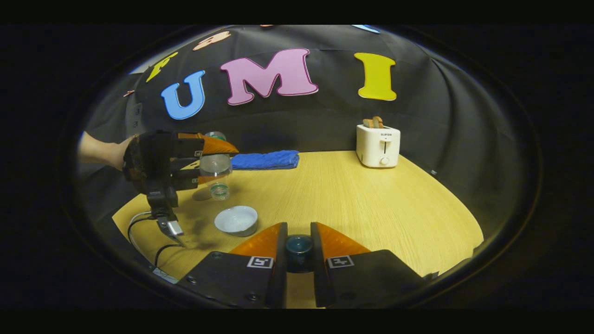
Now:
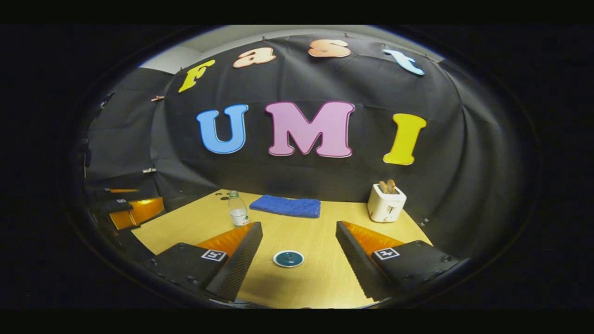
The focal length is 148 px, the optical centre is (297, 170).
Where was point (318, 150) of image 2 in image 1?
[279, 90]
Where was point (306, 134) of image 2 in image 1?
[263, 78]
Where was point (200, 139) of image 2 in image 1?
[165, 112]
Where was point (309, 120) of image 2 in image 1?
[263, 67]
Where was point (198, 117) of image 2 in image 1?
[162, 93]
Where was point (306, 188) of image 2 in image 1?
[274, 137]
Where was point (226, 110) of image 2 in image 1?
[185, 79]
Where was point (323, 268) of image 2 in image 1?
[291, 223]
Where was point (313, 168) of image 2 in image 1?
[281, 111]
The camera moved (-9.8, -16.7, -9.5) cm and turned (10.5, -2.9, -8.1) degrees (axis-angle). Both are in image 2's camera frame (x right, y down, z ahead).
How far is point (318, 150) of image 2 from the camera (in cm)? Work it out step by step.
Same point in image 1: (279, 90)
Lens distortion: too large to triangulate
Estimated depth ≈ 67.7 cm
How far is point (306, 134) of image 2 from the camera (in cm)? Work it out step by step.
Same point in image 1: (263, 78)
Lens distortion: too large to triangulate
Estimated depth ≈ 65.7 cm
